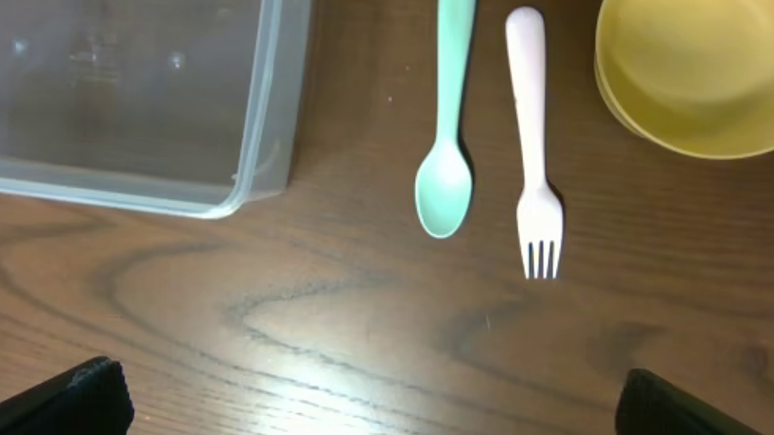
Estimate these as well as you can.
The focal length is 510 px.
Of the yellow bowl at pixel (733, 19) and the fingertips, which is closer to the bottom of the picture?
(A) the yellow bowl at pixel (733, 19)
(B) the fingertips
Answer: B
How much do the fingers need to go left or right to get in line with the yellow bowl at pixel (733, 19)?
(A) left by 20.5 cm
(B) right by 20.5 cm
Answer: B
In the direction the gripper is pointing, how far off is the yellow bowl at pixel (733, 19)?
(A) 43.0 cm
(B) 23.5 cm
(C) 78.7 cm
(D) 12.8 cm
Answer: B
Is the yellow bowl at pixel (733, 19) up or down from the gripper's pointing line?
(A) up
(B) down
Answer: A
